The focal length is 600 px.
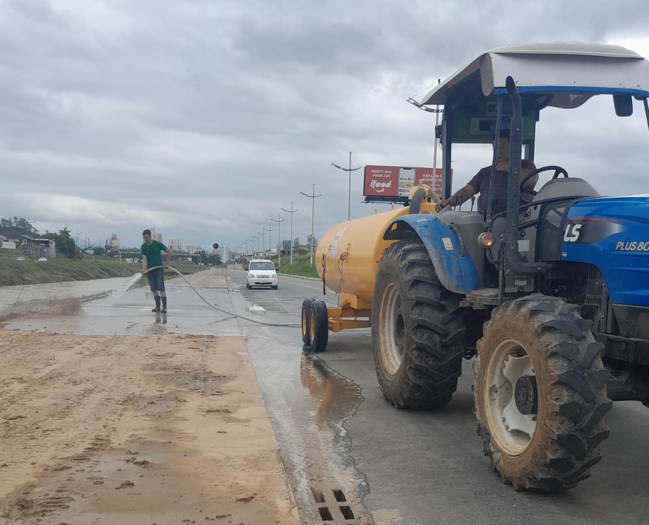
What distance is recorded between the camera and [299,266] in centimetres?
7119

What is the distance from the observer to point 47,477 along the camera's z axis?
12.8 ft

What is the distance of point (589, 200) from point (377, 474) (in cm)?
242

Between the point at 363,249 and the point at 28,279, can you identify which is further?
the point at 28,279

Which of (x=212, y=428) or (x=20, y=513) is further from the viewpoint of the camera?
(x=212, y=428)

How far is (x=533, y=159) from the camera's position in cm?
639

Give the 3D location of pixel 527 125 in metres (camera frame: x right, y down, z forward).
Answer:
(2.07, -1.39, 6.15)

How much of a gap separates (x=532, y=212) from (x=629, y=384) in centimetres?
148

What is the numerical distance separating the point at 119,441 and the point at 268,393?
84.7 inches

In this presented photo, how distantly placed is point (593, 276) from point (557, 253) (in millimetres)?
303

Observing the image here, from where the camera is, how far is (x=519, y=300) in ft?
13.0

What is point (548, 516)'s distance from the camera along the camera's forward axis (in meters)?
3.54

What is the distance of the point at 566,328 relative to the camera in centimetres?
357

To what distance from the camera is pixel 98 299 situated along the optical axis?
18812 millimetres

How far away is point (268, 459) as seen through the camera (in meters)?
4.37

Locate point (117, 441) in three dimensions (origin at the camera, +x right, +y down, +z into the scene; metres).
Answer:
(-1.59, 1.38, 4.65)

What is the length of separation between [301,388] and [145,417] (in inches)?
80.2

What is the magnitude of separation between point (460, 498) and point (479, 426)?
0.68 metres

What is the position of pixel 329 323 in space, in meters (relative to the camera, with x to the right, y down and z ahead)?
(0.08, 0.96, 9.45)

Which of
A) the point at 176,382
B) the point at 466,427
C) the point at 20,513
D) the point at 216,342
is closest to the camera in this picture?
the point at 20,513

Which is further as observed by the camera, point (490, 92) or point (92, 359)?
point (92, 359)

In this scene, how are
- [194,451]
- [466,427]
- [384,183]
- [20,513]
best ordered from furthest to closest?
1. [384,183]
2. [466,427]
3. [194,451]
4. [20,513]

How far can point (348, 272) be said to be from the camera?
916 cm
